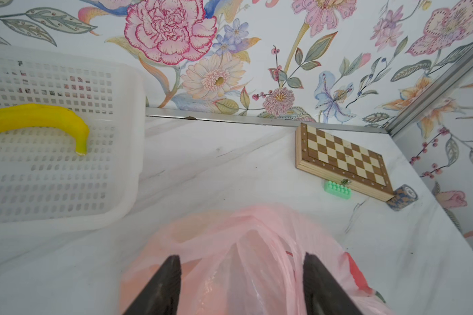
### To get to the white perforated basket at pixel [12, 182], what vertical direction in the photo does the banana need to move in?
down

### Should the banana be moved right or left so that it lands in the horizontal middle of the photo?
right

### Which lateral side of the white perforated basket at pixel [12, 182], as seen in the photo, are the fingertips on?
right

